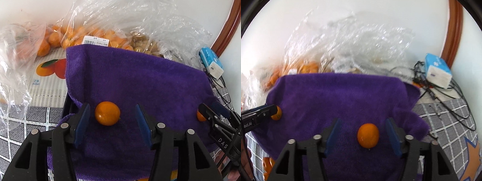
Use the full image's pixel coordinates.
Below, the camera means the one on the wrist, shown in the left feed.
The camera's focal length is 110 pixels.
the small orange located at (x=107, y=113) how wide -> Looks like 34mm.
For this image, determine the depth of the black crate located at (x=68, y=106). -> 121mm or so.
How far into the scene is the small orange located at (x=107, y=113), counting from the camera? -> Around 127mm.
